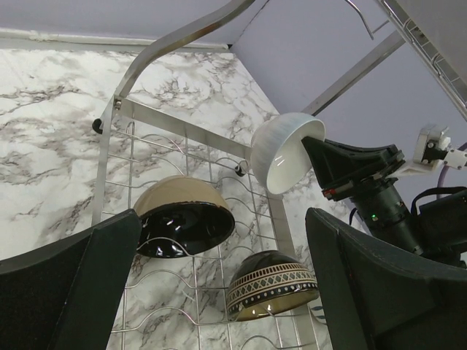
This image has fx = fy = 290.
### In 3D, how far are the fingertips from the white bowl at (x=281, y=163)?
Roughly 30.4 cm

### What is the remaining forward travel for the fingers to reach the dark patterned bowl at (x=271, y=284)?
Roughly 2.5 cm

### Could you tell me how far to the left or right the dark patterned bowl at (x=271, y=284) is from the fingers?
4.5 cm to the right

